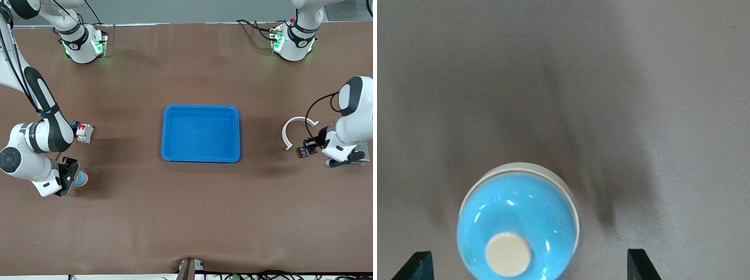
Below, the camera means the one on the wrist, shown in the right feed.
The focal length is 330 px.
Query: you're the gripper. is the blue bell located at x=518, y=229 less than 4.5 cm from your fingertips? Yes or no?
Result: yes
